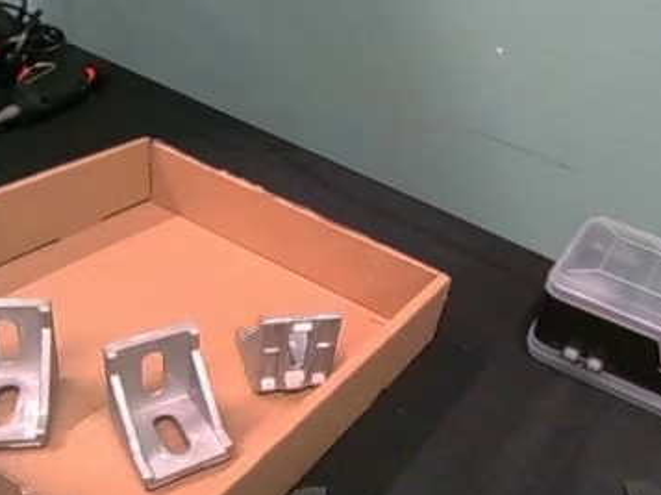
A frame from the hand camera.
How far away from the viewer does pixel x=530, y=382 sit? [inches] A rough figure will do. Approx. 14 inches
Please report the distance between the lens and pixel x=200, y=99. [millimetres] Approx. 991 millimetres
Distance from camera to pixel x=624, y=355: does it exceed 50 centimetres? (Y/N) N
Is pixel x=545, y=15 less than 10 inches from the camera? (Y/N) N
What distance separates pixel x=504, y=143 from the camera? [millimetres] Approx. 742 millimetres
